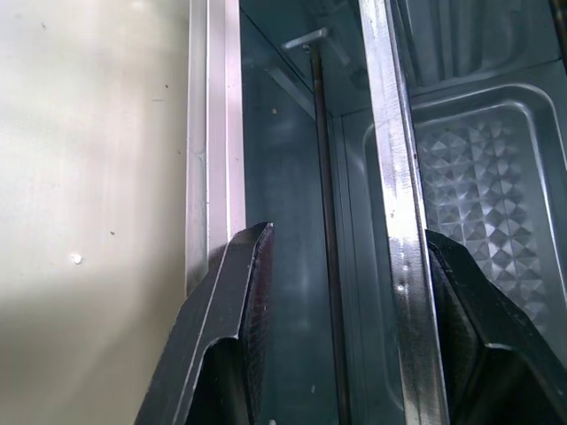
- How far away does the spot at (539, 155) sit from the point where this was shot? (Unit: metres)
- It's about 0.227 metres away.
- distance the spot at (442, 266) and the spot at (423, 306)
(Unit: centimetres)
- My estimate is 1.0 centimetres.
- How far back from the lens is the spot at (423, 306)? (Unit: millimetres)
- 72 millimetres or so.
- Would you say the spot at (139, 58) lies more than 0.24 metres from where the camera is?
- No
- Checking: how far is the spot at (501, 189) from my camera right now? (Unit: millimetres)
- I'd estimate 233 millimetres.
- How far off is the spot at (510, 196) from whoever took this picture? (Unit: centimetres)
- 23.1 centimetres or so.
